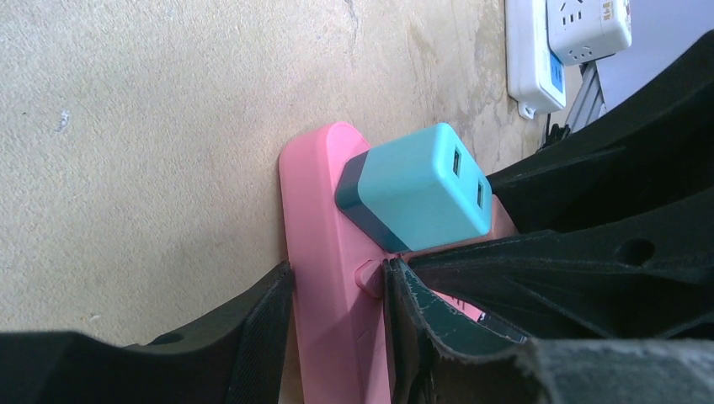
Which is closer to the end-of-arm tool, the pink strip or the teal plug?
the pink strip
